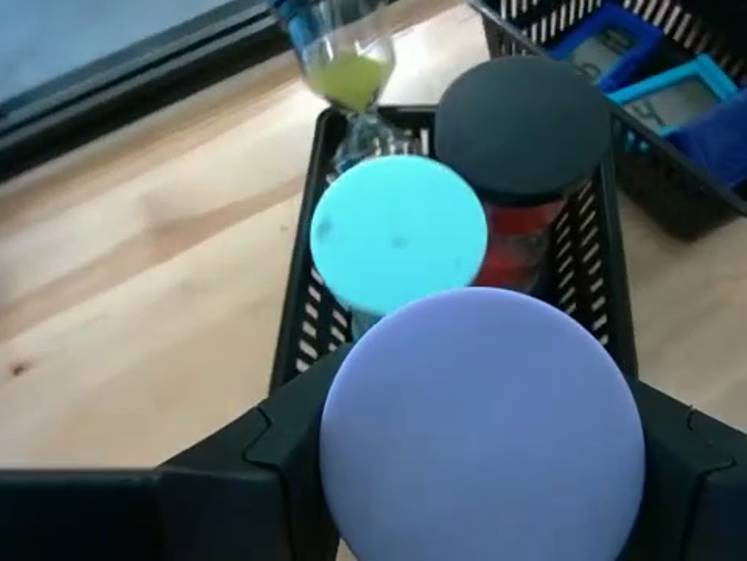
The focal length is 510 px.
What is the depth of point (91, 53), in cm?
31.0
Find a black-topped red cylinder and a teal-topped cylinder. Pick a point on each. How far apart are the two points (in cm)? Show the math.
Black-topped red cylinder: at (525, 128), depth ≈ 13.2 cm
Teal-topped cylinder: at (399, 234), depth ≈ 12.4 cm
Difference across the image ≈ 4.4 cm
Depth difference = 13.2 - 12.4 = 0.8 cm
Total distance = sqrt(difference across the image^2 + depth difference^2) = sqrt(4.4^2 + 0.8^2) = 4.5 cm
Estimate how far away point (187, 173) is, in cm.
27.1
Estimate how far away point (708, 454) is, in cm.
6.1
